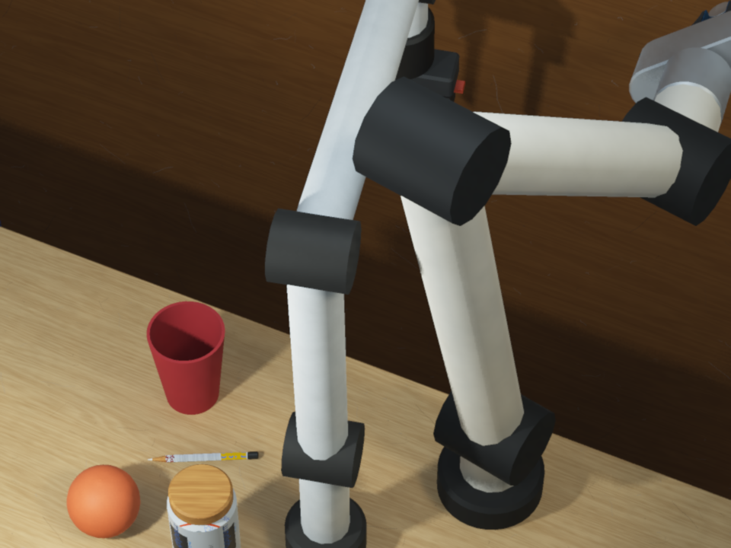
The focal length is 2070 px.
I'd like the distance from the camera to the coin @ (718, 10).
(1) 1.84 m
(2) 0.44 m
(3) 0.71 m
(4) 1.14 m
Answer: (1) 1.84 m
checking depth order, point (81, 95) or the pencil @ (208, 457) nearer the camera?
(1) point (81, 95)
(2) the pencil @ (208, 457)
Answer: (2) the pencil @ (208, 457)
Please report the distance between the lens and the ball @ (103, 501).
(1) 2.97 m
(2) 1.16 m
(3) 0.72 m
(4) 1.85 m
Answer: (4) 1.85 m
How far apart, point to point, are point (52, 264) and the ball @ (103, 501)?
(1) 0.84 m
(2) 0.53 m
(3) 0.22 m
(4) 0.34 m
Answer: (4) 0.34 m
Report the depth value at the jar @ (202, 509).
(1) 1.79 m
(2) 3.25 m
Answer: (1) 1.79 m
Order point (182, 505) and point (52, 264) by distance to the camera: which is closest?
(1) point (182, 505)
(2) point (52, 264)
Answer: (1) point (182, 505)
What is the distance between the camera and point (480, 55)?
(1) 4.08 m
(2) 2.10 m
Answer: (2) 2.10 m
Tell me if point (195, 509) is nearer to the camera than 4 m.
(1) No
(2) Yes
Answer: (2) Yes
